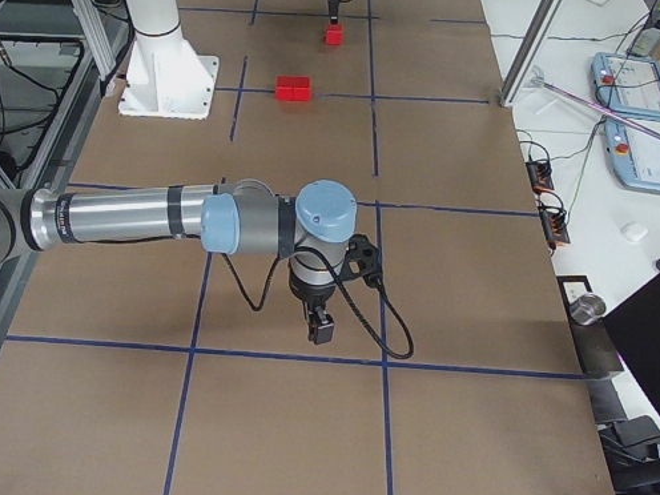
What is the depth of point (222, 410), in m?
0.956
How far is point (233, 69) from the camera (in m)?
1.533
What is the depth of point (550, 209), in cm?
130.9
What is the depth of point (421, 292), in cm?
110.2
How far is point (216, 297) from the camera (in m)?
1.092
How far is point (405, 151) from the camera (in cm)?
134.7
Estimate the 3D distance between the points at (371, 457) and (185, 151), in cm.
87.3
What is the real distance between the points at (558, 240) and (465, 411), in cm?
57.8
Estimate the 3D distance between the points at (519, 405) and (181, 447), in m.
0.655
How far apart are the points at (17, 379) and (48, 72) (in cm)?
209.1
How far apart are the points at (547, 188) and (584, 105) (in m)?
0.418
